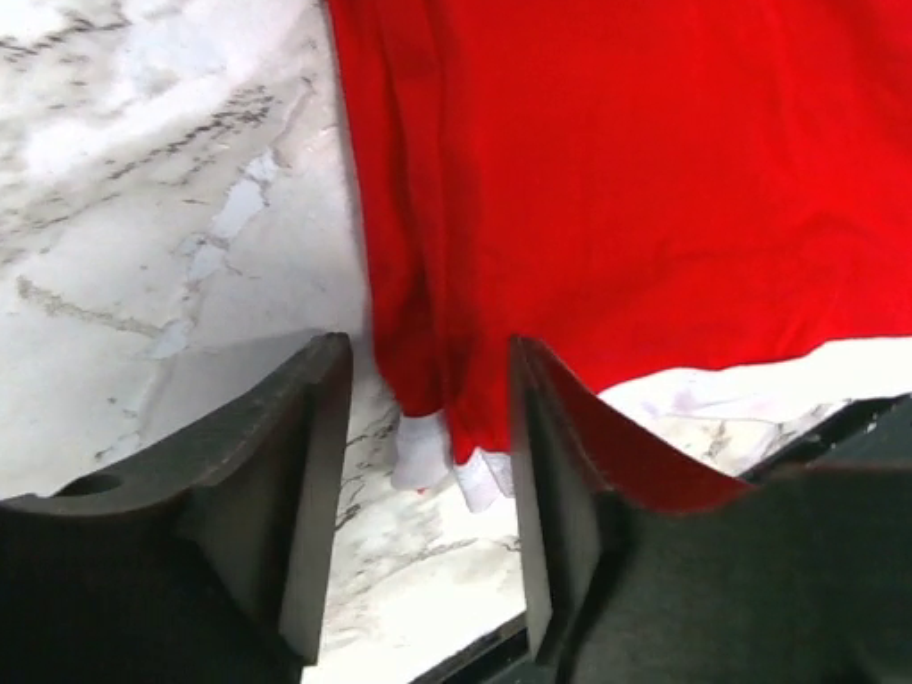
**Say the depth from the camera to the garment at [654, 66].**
16.3 cm

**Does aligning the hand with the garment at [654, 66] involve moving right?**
yep

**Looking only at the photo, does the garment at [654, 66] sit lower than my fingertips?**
nope

